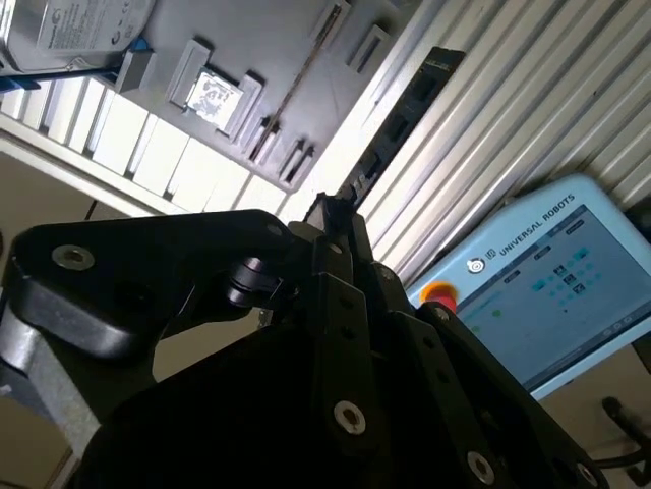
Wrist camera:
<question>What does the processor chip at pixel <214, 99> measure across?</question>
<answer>~0.038m.</answer>
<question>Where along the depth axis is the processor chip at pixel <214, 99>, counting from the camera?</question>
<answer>~0.328m.</answer>
